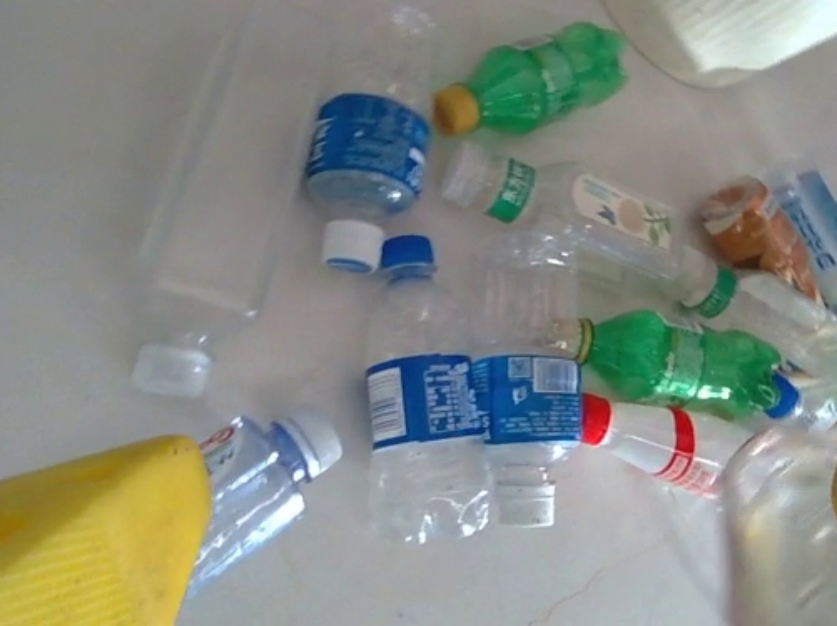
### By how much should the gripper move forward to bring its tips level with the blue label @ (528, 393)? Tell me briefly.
Estimated 20.8 centimeters.

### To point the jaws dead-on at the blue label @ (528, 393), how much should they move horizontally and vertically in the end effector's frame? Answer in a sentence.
You'd move 0.8 centimeters to the right and 16.1 centimeters down.

